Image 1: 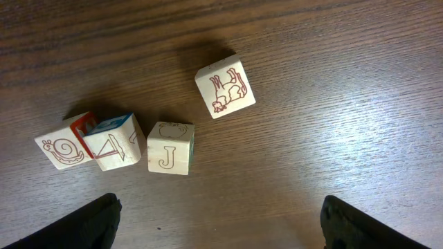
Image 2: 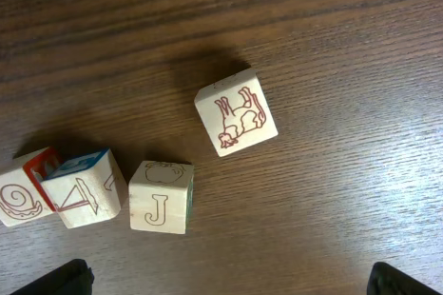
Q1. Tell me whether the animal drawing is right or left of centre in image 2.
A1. left

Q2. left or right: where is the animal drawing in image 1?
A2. left

